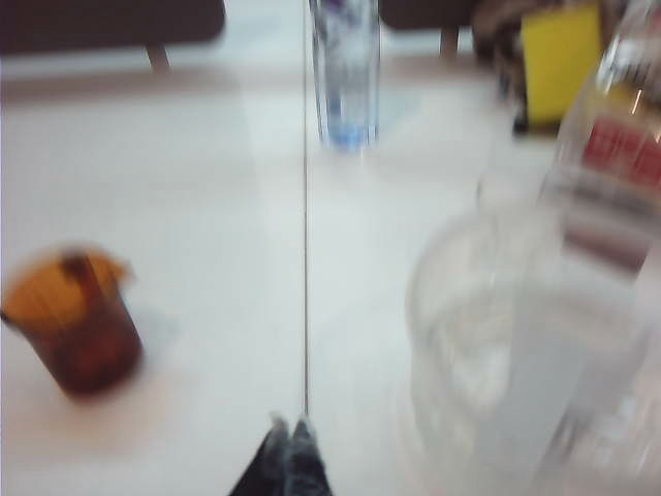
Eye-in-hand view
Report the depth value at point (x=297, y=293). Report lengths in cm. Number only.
32.4
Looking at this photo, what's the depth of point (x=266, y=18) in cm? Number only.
80.9
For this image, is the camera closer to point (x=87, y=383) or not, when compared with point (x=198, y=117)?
Yes.
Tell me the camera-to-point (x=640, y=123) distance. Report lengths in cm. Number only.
33.6
